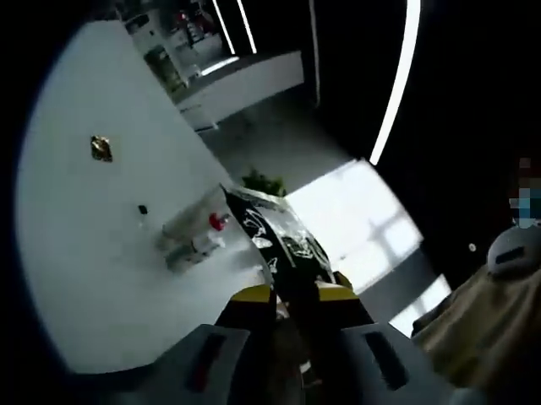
Which one's nearer, the surface at (408, 280) or the surface at (188, 202)?
the surface at (188, 202)
Of the surface at (195, 229) and the surface at (273, 236), which one is farther from the camera?
the surface at (195, 229)
Say the depth of the surface at (396, 99). Roughly is fine.
1.4 m
Looking at this photo, is the surface at (381, 261) or the surface at (271, 148) farther from where the picture was taken?
the surface at (271, 148)
